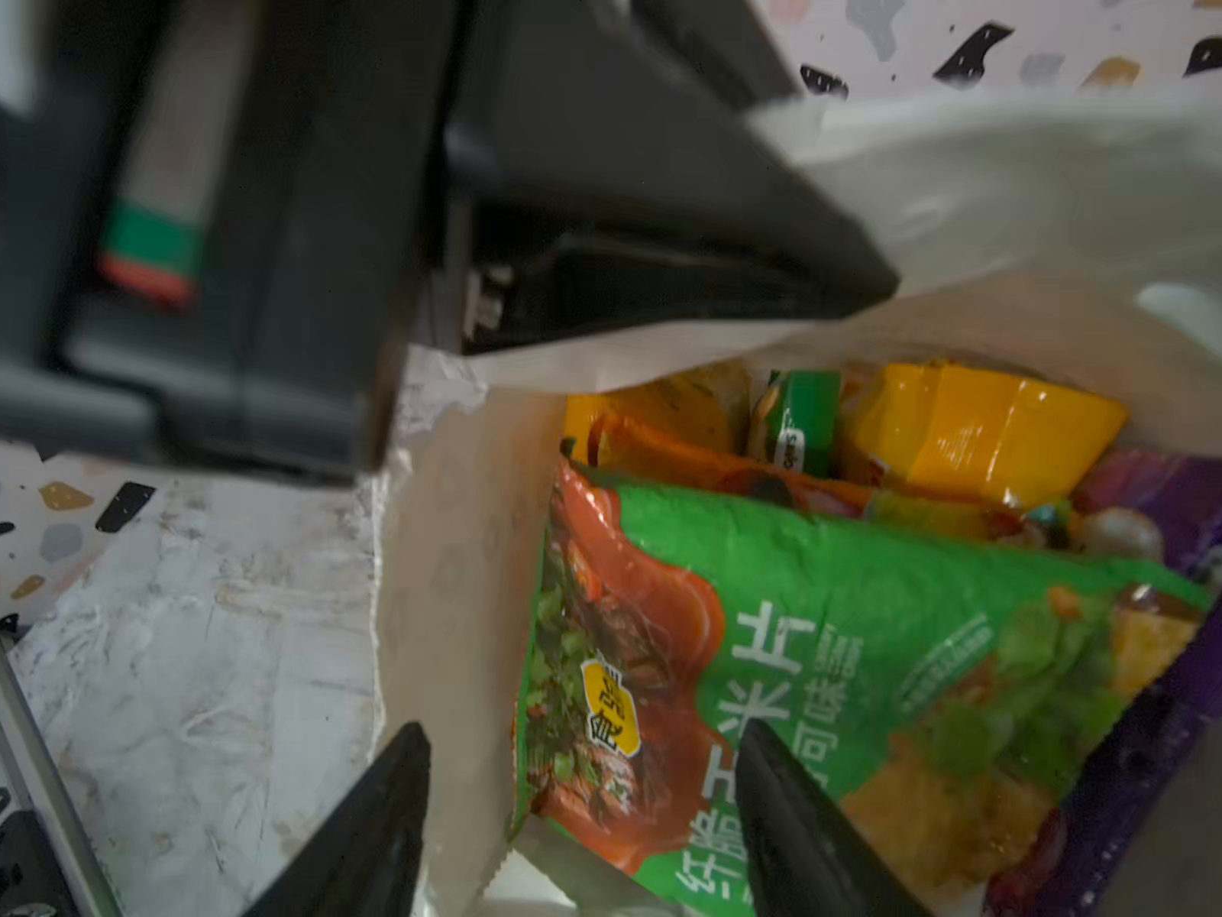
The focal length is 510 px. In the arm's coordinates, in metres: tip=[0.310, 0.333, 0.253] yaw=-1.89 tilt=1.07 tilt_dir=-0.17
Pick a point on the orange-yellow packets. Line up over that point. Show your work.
Orange-yellow packets: pixel (974, 429)
Going straight down, the gripper lands at: (630, 768)
Gap right in the image: about 0.108 m
Gap up in the image: about 0.078 m
Image right, in the arm's axes = (cos(yaw), sin(yaw)) = (cos(-1.89), sin(-1.89)) = (-0.314, -0.949)
Image up, in the arm's axes = (-sin(yaw), cos(yaw)) = (0.949, -0.314)
Move = gap right * image right + gap up * image up = 0.108 * (-0.314, -0.949) + 0.078 * (0.949, -0.314) = (0.040, -0.127) m
Goal = tip + move = (0.310, 0.333) + (0.040, -0.127) = (0.350, 0.206) m
Distance to move = sqrt(0.040^2 + (-0.127)^2) = 0.133 m
Already lined up (within 0.02 m)? 0.133 >= 0.02, so no
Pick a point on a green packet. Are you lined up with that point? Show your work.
Green packet: pixel (853, 620)
Going straight down, the gripper lands at: (630, 768)
Gap right in the image: about 0.057 m
Gap up in the image: about 0.023 m
Image right, in the arm's axes = (cos(yaw), sin(yaw)) = (cos(-1.89), sin(-1.89)) = (-0.314, -0.949)
Image up, in the arm's axes = (-sin(yaw), cos(yaw)) = (0.949, -0.314)
Move = gap right * image right + gap up * image up = 0.057 * (-0.314, -0.949) + 0.023 * (0.949, -0.314) = (0.004, -0.061) m
Goal = tip + move = (0.310, 0.333) + (0.004, -0.061) = (0.314, 0.272) m
Distance to move = sqrt(0.004^2 + (-0.061)^2) = 0.061 m
Lined up (within 0.02 m)? 0.061 >= 0.02, so no
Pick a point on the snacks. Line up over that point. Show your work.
Snacks: pixel (893, 444)
Going straight down, the gripper lands at: (630, 768)
Gap right in the image: about 0.091 m
Gap up in the image: about 0.083 m
Image right, in the arm's axes = (cos(yaw), sin(yaw)) = (cos(-1.89), sin(-1.89)) = (-0.314, -0.949)
Image up, in the arm's axes = (-sin(yaw), cos(yaw)) = (0.949, -0.314)
Move = gap right * image right + gap up * image up = 0.091 * (-0.314, -0.949) + 0.083 * (0.949, -0.314) = (0.050, -0.112) m
Goal = tip + move = (0.310, 0.333) + (0.050, -0.112) = (0.360, 0.221) m
Distance to move = sqrt(0.050^2 + (-0.112)^2) = 0.123 m
Already lined up (within 0.02 m)? 0.123 >= 0.02, so no
